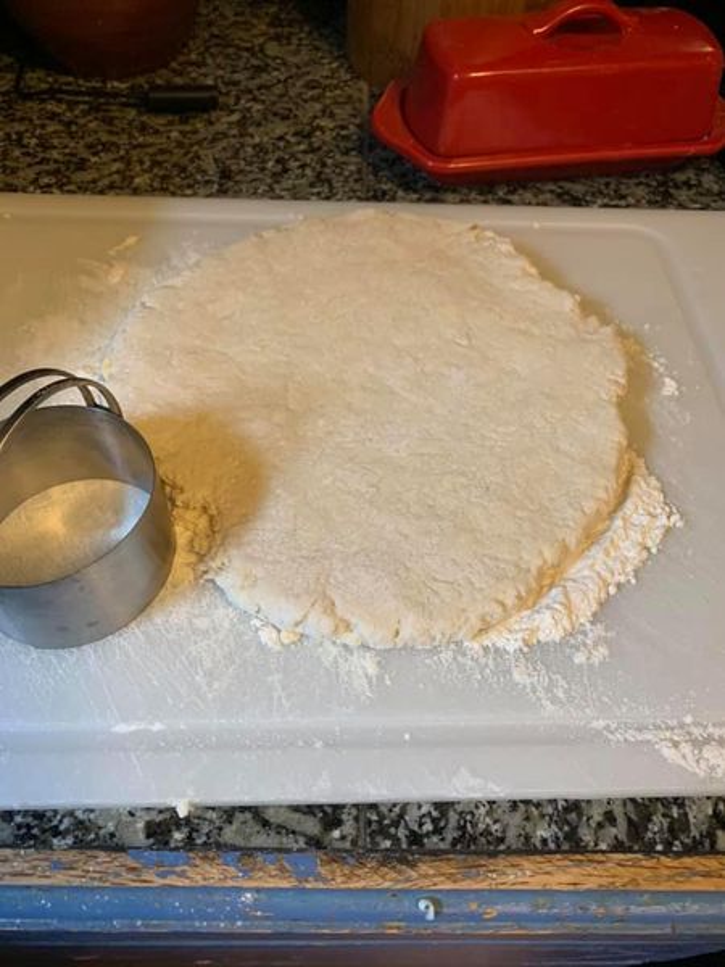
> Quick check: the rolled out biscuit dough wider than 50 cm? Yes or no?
No.
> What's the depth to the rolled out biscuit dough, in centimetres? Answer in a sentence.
From the look of it, the rolled out biscuit dough is 70 cm from the camera.
